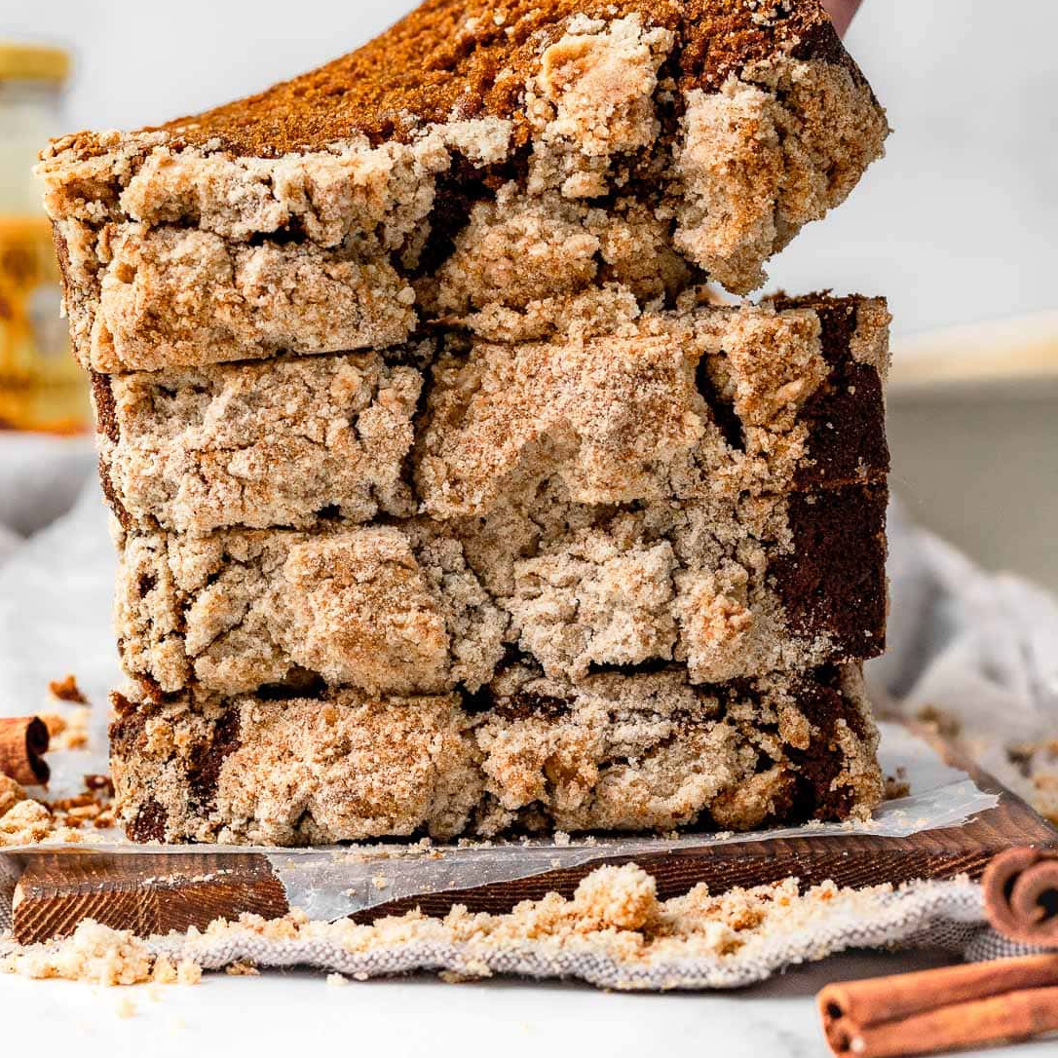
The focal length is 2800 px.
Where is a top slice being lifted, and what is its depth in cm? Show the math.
Pixel: (489, 150)
Edges: (68, 290), (832, 38)
Apparent size = sqrt((832 - 68)^2 + (290 - 38)^2) = 804 px
Actual size: about 11.0 cm
Distance from the camera = focal length * actual size / apparent size = 2800 * 11.0 / 804 = 38.3 cm
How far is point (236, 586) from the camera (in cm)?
38.9
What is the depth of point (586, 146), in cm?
37.7
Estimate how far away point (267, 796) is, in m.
0.387
